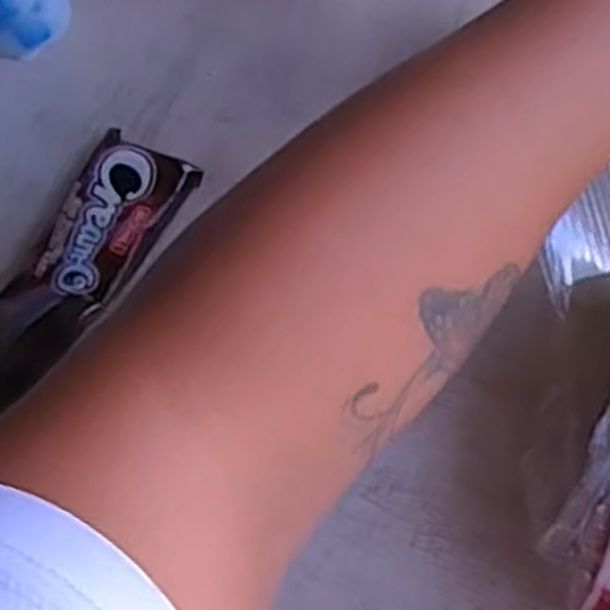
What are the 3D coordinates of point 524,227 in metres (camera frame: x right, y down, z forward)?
(0.061, -0.022, 0.272)

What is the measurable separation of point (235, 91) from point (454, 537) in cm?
23.3

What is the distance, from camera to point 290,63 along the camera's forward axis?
1.533 ft

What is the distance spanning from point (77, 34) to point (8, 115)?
0.06 m

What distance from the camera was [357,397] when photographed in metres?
0.24

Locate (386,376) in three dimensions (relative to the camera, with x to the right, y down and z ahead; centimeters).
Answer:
(2.0, 1.8, 24.4)

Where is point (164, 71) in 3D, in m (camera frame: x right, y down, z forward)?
(-0.069, -0.116, 0.460)

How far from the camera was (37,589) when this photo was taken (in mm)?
182

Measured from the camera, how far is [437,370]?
0.26 m

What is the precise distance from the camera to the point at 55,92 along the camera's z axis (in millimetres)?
455

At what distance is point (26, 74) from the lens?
0.46m

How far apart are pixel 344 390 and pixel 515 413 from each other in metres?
0.15

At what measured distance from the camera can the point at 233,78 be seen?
46.1 cm

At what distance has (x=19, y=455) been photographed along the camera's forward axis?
0.669ft

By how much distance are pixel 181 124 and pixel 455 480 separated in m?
0.21

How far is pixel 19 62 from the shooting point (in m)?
0.46
